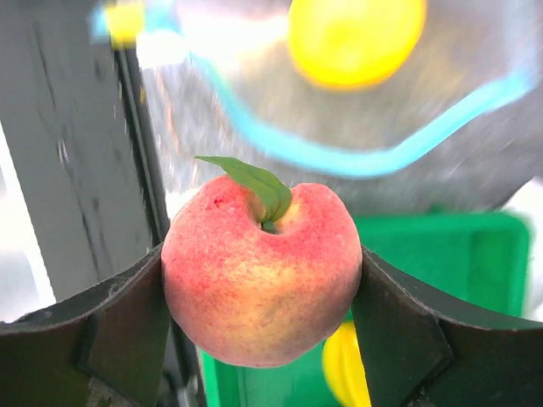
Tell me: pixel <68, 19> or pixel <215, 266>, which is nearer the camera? Pixel <215, 266>, by the look of it.
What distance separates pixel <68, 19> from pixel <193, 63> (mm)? About 108 mm.
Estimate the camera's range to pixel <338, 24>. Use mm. Pixel <338, 24> sits about 198 mm away.
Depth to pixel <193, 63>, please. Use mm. Maybe 281 mm.
